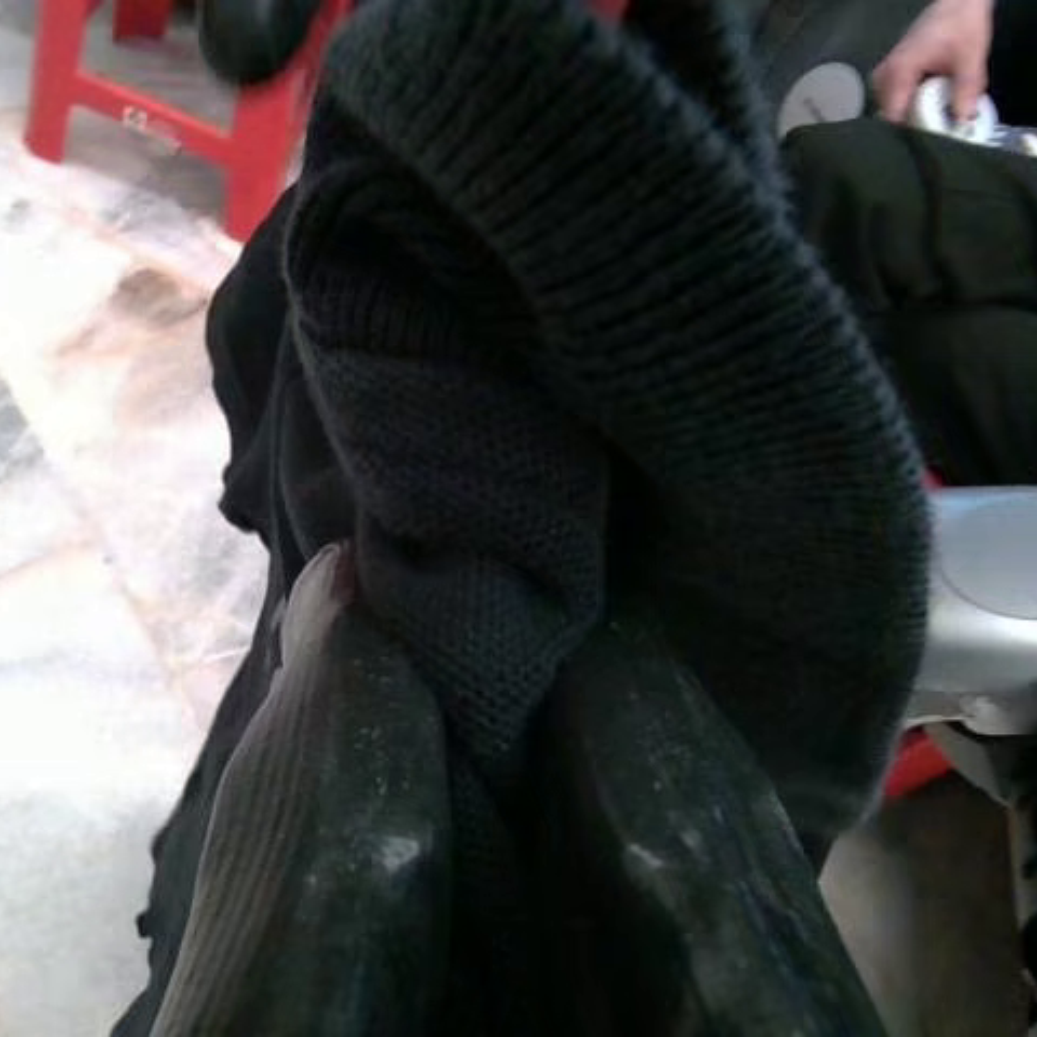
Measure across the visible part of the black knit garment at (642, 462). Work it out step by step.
Physical span ≈ 4.0 cm
Edge pixels: (354, 539), (891, 396)
Span in the image = √((891 - 354)² + (539 - 396)²) = 556 px
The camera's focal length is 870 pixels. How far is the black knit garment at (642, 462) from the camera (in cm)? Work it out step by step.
Distance from the camera = focal length · physical span / span in the image = 870 · 4.0 / 556 = 6.3 cm
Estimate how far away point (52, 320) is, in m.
1.00
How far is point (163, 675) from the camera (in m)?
0.84
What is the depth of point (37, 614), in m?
0.83
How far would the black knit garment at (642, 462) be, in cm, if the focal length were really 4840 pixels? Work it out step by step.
Distance from the camera = focal length · physical span / span in the image = 4840 · 4.0 / 556 = 34.8 cm
